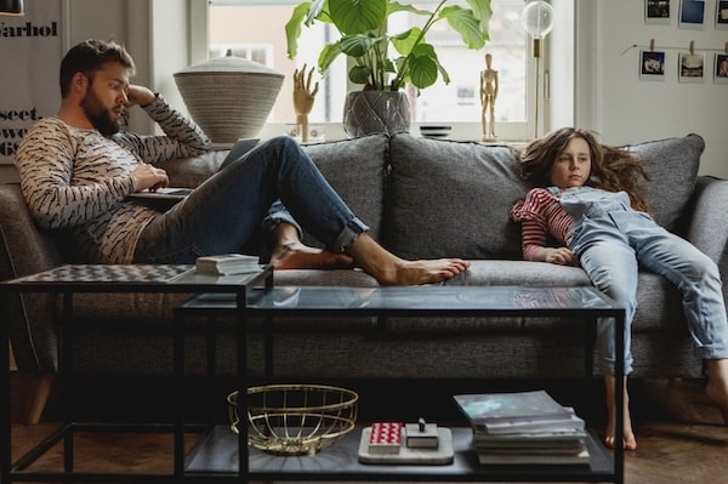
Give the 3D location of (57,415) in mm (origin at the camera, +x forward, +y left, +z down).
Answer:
(2721, 858, 486)

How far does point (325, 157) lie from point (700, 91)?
5.05ft

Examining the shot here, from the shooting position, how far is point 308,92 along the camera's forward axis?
3826 mm

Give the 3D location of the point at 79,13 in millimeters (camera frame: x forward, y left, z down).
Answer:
(3729, 1092, -875)

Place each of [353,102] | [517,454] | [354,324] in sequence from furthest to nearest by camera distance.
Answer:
[353,102] → [354,324] → [517,454]

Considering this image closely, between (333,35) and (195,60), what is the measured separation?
58 centimetres

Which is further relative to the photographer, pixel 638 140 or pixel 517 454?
pixel 638 140

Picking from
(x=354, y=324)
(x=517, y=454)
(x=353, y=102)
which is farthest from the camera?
(x=353, y=102)

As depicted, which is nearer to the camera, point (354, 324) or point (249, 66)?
point (354, 324)

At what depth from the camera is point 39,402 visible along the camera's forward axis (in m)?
2.62

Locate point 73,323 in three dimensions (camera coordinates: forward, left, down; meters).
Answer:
(2.56, 0.77, 0.21)

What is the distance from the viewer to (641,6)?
3.67 meters

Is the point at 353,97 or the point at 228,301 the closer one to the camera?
the point at 228,301

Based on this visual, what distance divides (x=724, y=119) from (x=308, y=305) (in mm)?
2434

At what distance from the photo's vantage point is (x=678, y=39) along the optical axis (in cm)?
368

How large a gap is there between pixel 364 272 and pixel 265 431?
67 cm

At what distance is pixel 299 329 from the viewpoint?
251cm

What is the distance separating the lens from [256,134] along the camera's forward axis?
12.2 feet

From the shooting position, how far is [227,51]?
3.72m

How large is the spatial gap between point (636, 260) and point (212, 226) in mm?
1159

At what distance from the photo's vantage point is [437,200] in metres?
3.06

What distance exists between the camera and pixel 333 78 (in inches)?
160

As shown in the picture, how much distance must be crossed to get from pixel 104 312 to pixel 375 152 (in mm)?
1042
